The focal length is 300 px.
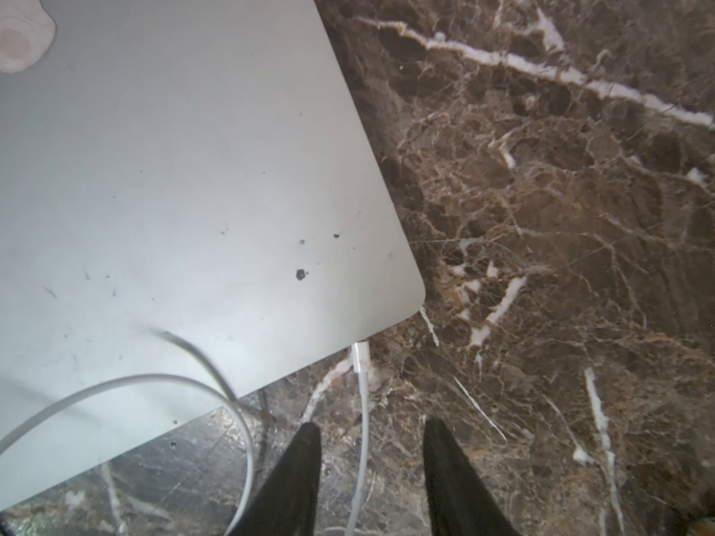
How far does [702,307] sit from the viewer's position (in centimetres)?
14.3

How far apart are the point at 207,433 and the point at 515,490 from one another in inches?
5.95

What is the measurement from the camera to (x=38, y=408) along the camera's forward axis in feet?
0.410

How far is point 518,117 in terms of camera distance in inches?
5.29

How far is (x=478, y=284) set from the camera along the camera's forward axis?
139mm

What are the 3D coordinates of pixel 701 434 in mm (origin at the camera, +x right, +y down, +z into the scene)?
(178, 80, 147)

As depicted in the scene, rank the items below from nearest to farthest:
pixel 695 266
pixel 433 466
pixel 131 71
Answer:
pixel 433 466
pixel 131 71
pixel 695 266

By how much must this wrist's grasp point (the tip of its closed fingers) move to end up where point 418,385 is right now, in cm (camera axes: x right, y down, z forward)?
(2.4, 0.2, 4.7)

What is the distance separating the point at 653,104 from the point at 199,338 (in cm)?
22.7

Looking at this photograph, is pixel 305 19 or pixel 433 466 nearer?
pixel 433 466

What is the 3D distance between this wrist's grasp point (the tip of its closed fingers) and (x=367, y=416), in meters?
0.036

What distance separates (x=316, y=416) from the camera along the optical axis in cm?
14.2

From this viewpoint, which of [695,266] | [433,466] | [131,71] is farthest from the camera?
[695,266]

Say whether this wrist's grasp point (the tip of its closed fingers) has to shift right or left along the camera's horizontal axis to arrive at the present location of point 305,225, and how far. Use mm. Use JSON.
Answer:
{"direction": "left", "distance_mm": 26}

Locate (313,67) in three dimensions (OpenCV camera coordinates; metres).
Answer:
(-0.017, -0.073, 0.118)

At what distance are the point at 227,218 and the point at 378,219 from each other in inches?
2.36

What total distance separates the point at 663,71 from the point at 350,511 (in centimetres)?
24.7

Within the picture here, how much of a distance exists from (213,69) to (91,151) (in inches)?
2.13

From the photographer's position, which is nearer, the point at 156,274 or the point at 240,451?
the point at 156,274

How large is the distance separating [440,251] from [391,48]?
8.7 cm

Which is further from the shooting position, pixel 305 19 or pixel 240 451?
pixel 240 451

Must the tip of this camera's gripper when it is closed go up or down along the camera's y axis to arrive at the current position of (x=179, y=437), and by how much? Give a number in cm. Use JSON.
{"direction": "down", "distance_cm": 2.2}

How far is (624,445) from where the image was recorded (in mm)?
146

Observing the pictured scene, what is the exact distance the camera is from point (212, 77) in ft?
0.383

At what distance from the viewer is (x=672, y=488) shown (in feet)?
0.487

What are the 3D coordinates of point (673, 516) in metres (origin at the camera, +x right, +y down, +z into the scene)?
(0.165, 0.121, 0.149)

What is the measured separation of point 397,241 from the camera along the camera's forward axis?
124 mm
